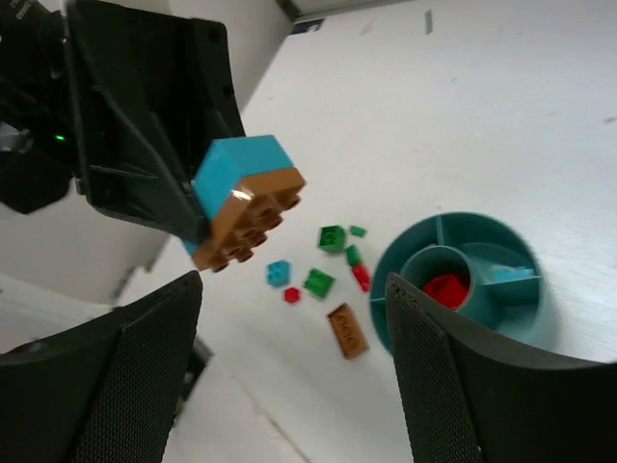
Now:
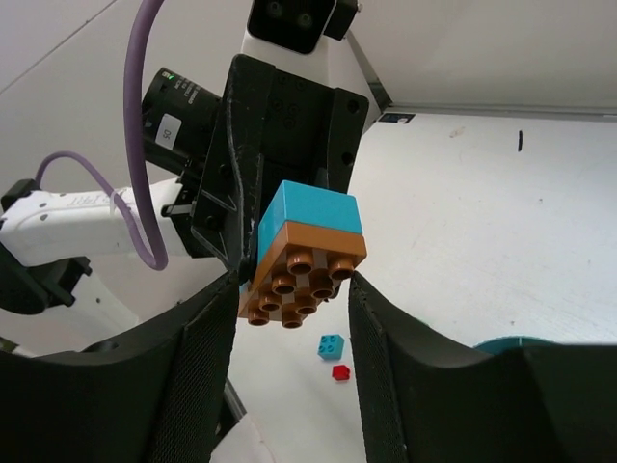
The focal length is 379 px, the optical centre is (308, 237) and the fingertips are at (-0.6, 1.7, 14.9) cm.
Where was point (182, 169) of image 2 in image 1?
[16, 111]
